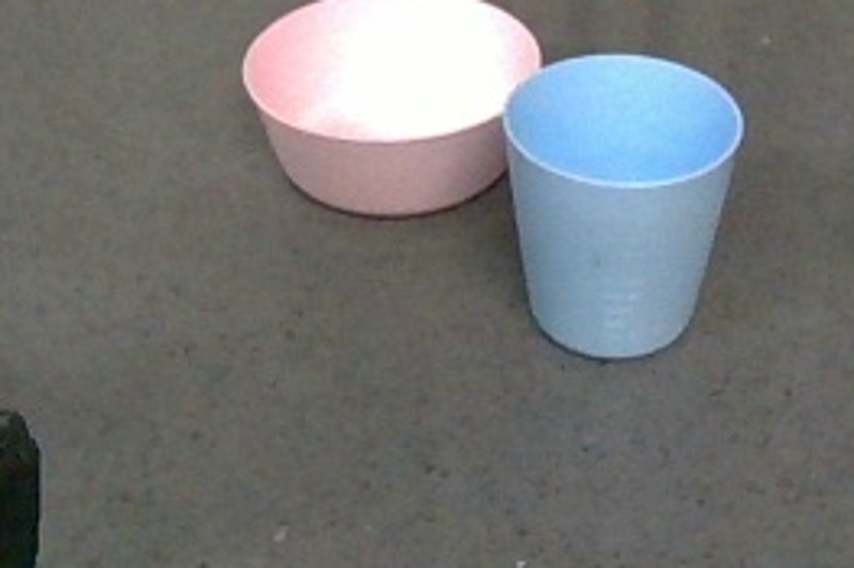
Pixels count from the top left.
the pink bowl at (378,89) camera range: 58.0 centimetres.
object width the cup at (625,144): 6.6 centimetres.
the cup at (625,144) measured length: 10.3 centimetres.
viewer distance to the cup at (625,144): 46.0 centimetres.
